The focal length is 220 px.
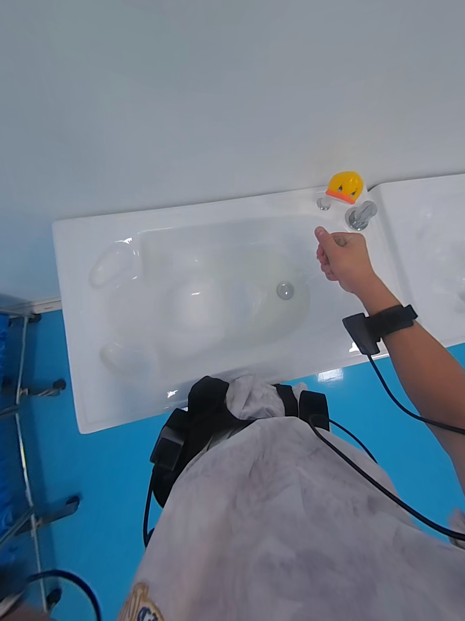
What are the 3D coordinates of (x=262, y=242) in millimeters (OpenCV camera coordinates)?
(117, -262, 852)

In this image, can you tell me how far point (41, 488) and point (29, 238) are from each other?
4.190 ft

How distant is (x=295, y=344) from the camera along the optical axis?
89.6 cm

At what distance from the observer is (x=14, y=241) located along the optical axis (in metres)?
1.112

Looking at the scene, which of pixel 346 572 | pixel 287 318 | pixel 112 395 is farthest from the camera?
pixel 287 318

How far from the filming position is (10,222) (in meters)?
1.077

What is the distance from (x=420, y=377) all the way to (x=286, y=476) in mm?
234

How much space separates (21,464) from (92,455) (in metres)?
0.298

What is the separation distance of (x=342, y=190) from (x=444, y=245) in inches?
28.00

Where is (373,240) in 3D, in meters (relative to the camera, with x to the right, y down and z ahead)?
(0.452, -0.222, 0.710)

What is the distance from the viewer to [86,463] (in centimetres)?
122.1

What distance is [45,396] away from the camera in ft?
4.044

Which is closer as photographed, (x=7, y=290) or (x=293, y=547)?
(x=293, y=547)

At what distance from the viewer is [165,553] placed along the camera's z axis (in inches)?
7.97

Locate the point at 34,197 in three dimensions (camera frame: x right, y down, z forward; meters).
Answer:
(-1.026, -0.585, 1.150)

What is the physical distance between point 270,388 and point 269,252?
527mm

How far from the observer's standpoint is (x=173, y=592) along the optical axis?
0.186 meters

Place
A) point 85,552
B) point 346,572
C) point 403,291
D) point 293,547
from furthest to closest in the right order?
1. point 85,552
2. point 403,291
3. point 293,547
4. point 346,572

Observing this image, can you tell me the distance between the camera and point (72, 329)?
0.562 m

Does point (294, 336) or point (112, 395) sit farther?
point (294, 336)

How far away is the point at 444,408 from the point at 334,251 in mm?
270

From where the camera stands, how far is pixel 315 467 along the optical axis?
0.947 feet

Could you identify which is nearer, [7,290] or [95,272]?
[95,272]
